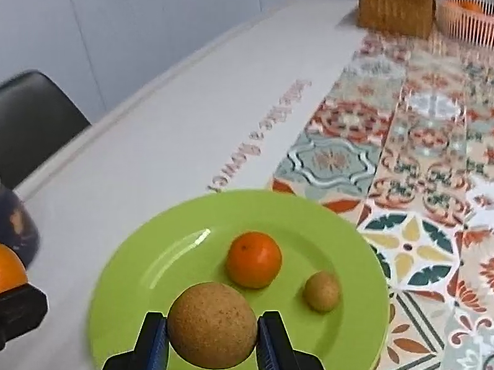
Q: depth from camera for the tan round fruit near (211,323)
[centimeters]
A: around 11.0 cm
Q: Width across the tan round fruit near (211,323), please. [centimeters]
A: around 2.7 cm
